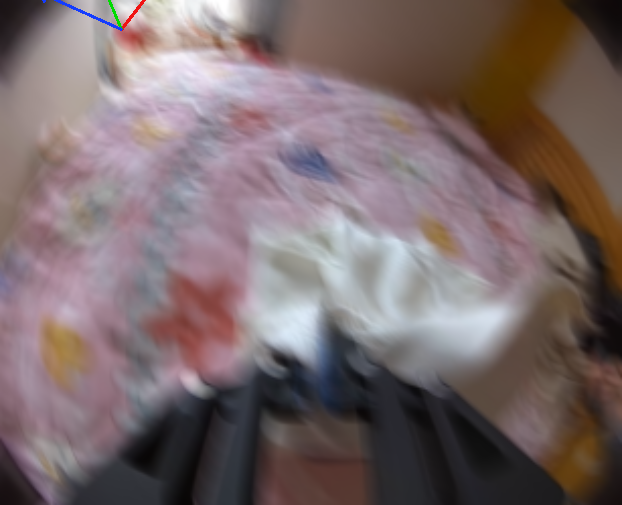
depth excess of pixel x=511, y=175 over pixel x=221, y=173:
0.30 metres
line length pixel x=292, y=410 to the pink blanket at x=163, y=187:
0.49 metres
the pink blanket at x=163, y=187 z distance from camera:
0.40 metres
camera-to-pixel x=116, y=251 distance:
0.31 metres
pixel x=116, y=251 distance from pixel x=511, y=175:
1.36 metres
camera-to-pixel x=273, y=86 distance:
0.69 metres
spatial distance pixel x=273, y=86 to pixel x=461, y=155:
0.83 metres
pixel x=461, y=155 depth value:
0.84 metres
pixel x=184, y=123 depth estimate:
0.49 metres
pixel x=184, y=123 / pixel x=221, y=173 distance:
0.24 metres
